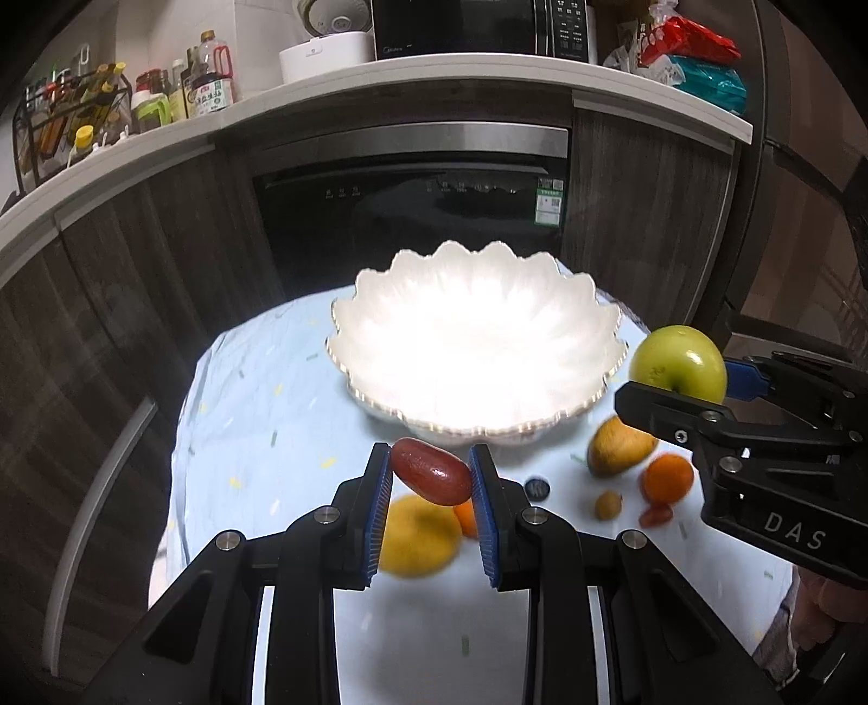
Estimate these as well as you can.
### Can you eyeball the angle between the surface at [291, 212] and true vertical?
about 1°

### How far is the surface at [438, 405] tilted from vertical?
about 85°

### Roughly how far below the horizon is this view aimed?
about 41°

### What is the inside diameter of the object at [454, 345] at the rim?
about 27.1 cm

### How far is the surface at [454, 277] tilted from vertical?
about 43°

